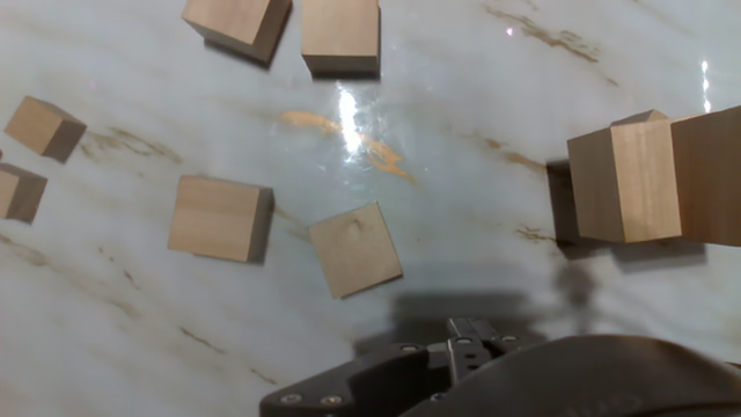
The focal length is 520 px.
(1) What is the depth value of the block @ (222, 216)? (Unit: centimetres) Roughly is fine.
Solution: 33 centimetres
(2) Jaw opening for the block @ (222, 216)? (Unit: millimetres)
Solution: 63 millimetres
